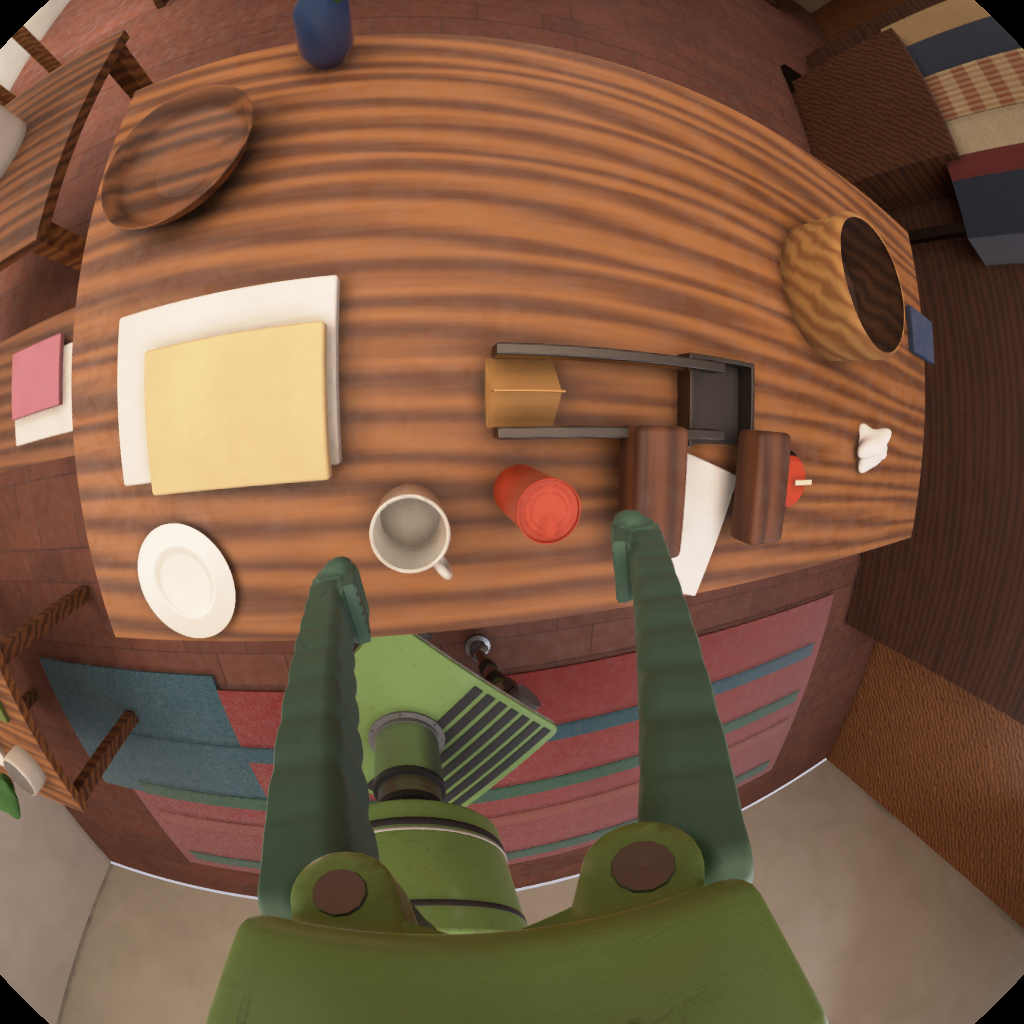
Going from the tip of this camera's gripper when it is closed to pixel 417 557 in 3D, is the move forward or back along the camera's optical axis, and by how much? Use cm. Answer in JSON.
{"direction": "forward", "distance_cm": 26.1}

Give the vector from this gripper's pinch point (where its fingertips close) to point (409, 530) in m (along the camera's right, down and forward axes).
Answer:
(-0.119, -0.007, 0.299)

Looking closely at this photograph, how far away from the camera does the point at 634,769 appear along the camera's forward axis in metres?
1.868

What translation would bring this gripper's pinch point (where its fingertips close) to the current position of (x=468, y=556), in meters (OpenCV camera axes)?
(-0.045, 0.029, 0.332)

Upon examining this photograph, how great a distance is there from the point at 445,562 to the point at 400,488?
0.361 feet

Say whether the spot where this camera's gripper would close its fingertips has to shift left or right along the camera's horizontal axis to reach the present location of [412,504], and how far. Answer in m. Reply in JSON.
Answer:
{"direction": "left", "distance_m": 0.113}

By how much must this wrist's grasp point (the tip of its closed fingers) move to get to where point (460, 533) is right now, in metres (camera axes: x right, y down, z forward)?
(-0.055, -0.003, 0.322)

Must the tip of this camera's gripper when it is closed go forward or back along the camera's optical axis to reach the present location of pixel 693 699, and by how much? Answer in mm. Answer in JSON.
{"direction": "back", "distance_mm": 150}

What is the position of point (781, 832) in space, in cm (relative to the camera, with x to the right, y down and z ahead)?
(214.9, 255.6, 211.4)

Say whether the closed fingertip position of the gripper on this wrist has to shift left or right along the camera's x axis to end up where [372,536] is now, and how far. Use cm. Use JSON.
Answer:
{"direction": "left", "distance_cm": 13.8}

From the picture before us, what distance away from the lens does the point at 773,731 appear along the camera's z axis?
7.074 ft

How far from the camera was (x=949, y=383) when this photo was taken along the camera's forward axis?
1261mm

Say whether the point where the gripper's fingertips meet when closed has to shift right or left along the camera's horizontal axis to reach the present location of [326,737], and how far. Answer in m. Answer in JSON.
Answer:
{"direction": "left", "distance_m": 0.031}

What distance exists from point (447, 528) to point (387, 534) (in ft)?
0.378

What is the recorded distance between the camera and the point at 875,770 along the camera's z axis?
6.867ft

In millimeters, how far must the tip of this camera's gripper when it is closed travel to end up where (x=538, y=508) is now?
213

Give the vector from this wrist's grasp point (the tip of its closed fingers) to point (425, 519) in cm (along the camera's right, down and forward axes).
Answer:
(-9.8, -2.2, 30.1)

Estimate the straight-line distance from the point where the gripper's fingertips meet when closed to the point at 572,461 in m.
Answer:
0.365

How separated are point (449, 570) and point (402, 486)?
0.118m

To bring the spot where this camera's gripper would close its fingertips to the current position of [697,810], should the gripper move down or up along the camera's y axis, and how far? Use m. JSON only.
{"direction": "down", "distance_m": 0.018}
